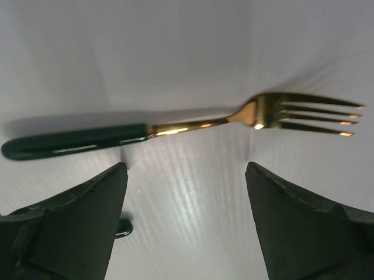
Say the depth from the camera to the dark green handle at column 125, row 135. 13.0 cm
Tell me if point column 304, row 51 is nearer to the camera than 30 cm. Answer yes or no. yes
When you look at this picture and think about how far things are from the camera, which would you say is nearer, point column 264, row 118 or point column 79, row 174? point column 264, row 118
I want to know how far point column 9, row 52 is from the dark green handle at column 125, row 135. 6.6 cm
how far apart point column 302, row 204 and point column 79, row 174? 13.5 cm
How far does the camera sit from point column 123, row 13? 9.8 cm
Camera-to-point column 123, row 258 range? 22.4 cm
